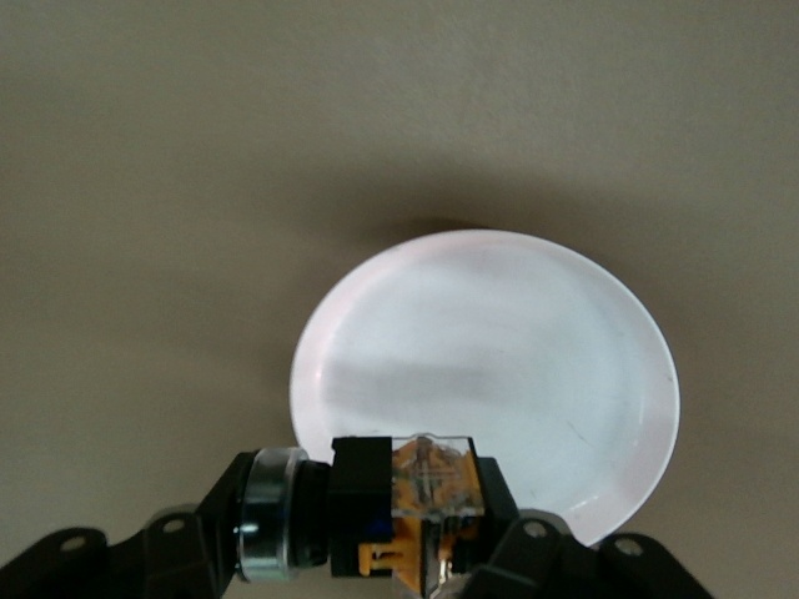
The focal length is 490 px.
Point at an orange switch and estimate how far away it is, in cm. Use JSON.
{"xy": [402, 504], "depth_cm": 11.9}
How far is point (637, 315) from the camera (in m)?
0.21
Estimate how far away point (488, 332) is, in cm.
23.9
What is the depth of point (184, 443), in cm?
29.1
